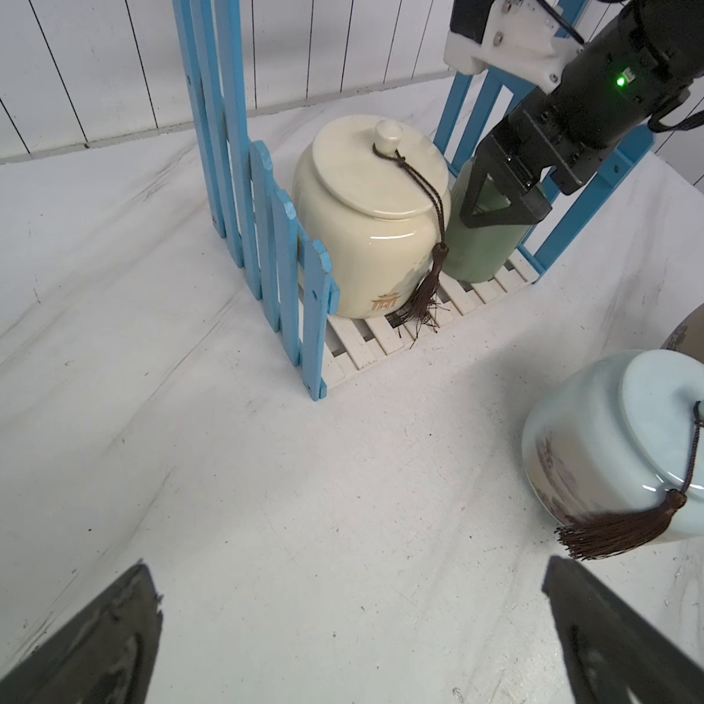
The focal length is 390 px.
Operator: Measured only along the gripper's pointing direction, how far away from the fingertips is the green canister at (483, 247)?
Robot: Looks like 11.7 in.
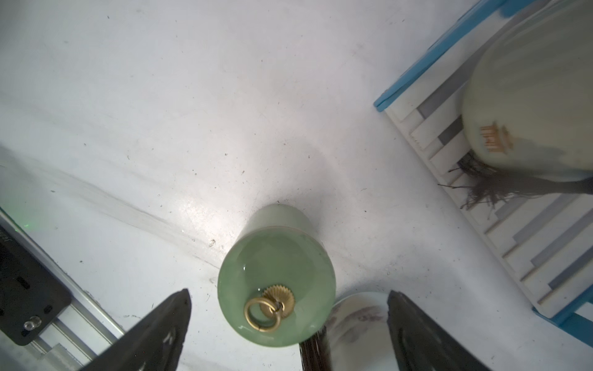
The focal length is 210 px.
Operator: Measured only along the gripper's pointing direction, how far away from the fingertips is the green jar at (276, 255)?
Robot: Looks like 1.3 in.
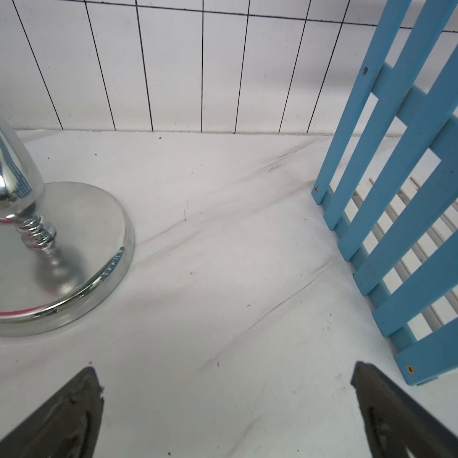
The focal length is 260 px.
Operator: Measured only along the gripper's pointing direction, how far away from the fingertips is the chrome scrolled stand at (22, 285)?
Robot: Looks like 3.7 in.
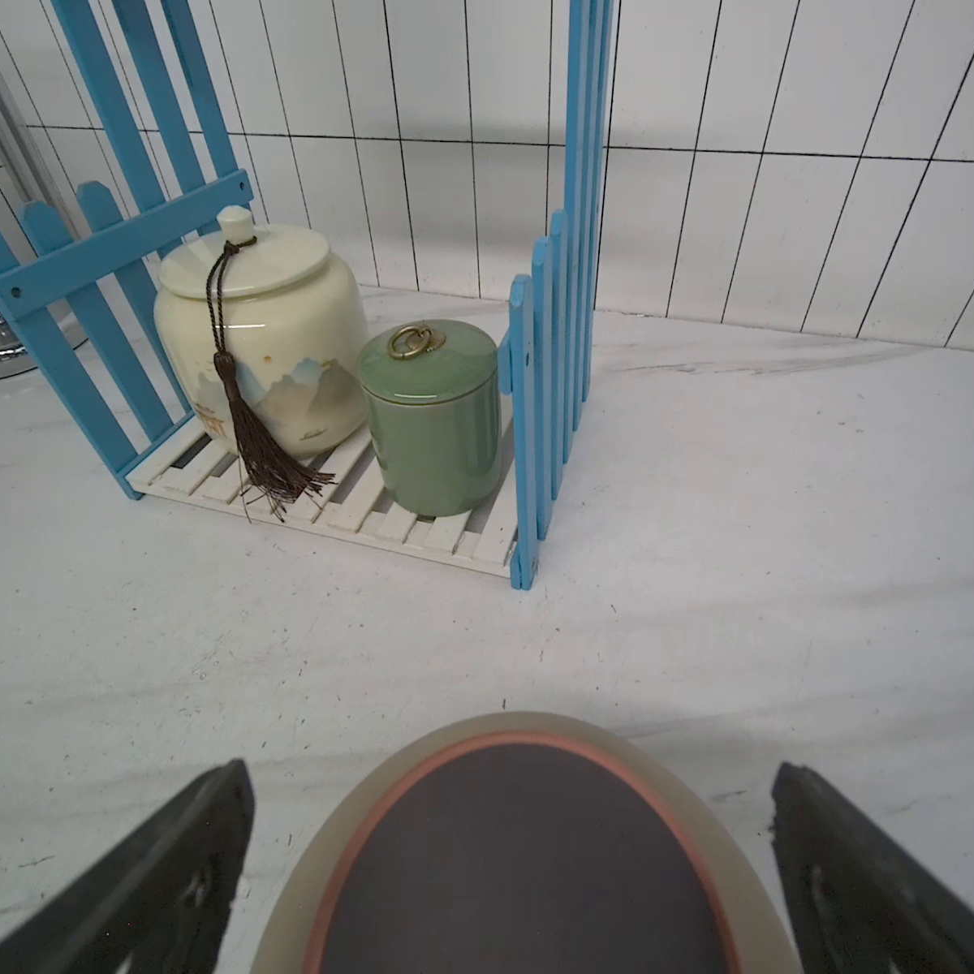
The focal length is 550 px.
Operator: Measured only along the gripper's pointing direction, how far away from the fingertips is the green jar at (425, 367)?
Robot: Looks like 8.7 in.
